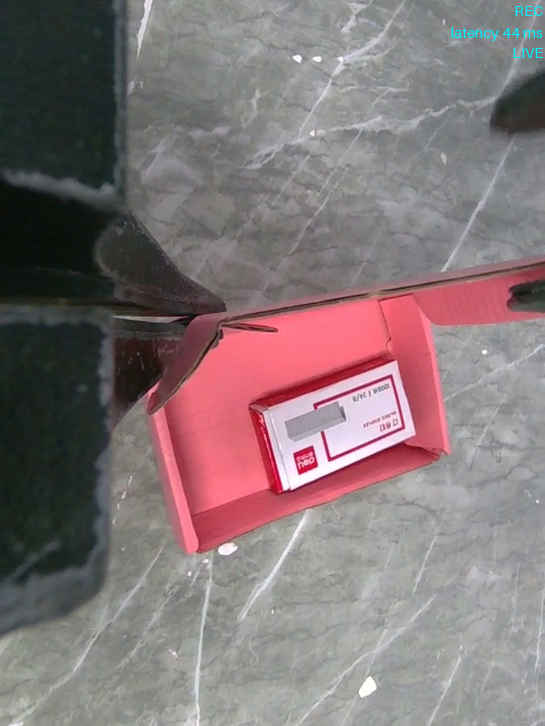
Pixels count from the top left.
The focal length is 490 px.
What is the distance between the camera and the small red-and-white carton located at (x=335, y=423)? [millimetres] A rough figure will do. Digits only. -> 214
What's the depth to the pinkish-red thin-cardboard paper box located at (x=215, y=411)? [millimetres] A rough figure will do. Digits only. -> 210
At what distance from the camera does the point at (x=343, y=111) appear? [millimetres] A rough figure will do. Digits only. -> 236
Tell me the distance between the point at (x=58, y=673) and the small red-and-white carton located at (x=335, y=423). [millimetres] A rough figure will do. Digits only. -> 146
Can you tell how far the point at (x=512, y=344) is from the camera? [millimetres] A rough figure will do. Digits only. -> 281
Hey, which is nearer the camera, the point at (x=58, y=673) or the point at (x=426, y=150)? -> point at (x=58, y=673)
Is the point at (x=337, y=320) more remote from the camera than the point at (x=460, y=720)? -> No
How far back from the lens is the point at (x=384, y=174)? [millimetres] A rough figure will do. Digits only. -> 246
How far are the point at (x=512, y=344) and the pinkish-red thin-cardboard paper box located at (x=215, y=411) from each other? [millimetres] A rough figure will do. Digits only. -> 180
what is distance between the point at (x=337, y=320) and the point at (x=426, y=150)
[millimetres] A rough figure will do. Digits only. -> 108
